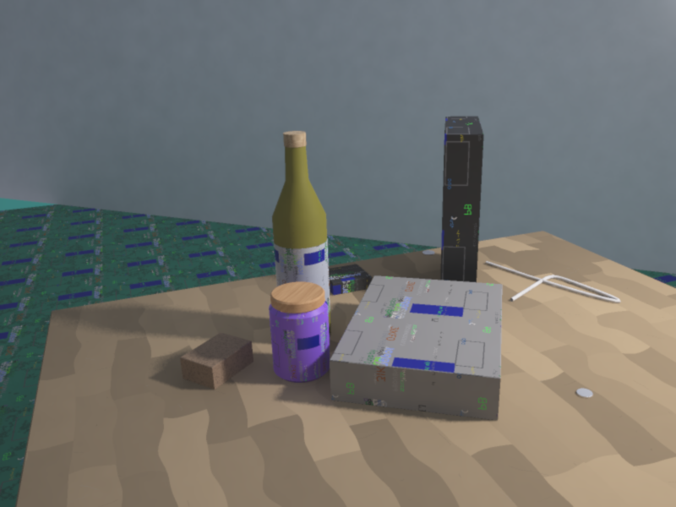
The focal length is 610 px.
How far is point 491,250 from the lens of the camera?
4.033 feet

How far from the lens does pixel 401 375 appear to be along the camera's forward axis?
2.333ft

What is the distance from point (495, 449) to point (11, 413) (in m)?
2.06

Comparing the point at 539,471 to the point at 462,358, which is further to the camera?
the point at 462,358

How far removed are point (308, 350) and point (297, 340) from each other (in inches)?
0.77

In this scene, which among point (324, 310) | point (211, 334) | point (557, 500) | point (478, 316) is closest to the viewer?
point (557, 500)

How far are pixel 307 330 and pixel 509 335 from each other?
0.32m

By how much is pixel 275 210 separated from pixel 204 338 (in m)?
0.23

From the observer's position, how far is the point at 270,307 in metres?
0.78

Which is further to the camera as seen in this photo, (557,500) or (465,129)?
(465,129)

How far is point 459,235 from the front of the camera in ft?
3.15

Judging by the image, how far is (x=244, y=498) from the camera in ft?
1.95

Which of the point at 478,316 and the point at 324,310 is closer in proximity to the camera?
the point at 324,310

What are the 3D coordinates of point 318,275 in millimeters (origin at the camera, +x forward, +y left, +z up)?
(853, 27, -31)

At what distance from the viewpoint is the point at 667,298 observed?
0.99 metres

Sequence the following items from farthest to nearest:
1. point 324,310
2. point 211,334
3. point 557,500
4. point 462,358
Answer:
point 211,334
point 324,310
point 462,358
point 557,500

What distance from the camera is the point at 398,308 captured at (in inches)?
33.81

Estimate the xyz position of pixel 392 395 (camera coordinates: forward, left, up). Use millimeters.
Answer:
(724, -65, -168)

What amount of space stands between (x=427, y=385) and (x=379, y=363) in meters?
0.06

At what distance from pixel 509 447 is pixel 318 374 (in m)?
0.25

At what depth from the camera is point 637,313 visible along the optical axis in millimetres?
946

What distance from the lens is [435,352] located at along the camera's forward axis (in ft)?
2.42

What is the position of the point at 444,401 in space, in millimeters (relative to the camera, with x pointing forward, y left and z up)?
(709, -124, -173)
